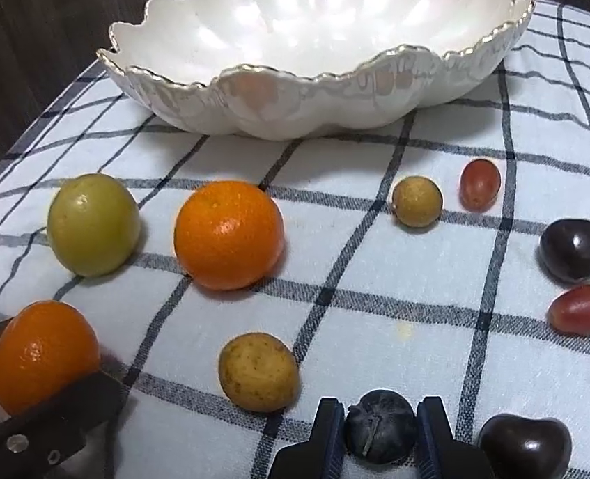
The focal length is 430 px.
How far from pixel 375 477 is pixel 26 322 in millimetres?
128

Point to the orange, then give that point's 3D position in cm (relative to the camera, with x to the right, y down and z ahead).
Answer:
(43,355), at (-8.6, 3.4, 12.2)

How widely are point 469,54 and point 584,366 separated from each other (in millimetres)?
144

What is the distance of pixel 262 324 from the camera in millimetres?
163

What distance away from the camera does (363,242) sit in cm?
18.2

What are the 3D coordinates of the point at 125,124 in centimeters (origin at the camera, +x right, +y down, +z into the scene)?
(-13.0, -8.8, 30.0)

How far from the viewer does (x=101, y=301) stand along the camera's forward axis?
0.187 meters

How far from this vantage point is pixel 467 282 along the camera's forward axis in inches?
6.23

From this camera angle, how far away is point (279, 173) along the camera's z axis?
22.6cm

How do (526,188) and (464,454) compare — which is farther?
(526,188)

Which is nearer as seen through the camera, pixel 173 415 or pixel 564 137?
pixel 173 415

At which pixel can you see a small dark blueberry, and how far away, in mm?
(381, 435), 102 mm

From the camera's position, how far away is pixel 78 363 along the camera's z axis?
12.9 centimetres

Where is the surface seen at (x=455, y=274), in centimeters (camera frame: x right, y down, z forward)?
(6.4, 1.3, 16.2)

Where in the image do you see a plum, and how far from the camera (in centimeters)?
(572, 250), 13.9 centimeters

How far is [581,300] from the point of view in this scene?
5.05 inches

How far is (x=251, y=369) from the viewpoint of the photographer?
128 millimetres

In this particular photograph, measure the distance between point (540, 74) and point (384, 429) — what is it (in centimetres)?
28.1

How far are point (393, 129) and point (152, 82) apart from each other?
13.5 cm

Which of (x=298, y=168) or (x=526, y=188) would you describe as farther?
(x=298, y=168)

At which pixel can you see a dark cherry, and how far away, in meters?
[525, 445], 0.094 meters
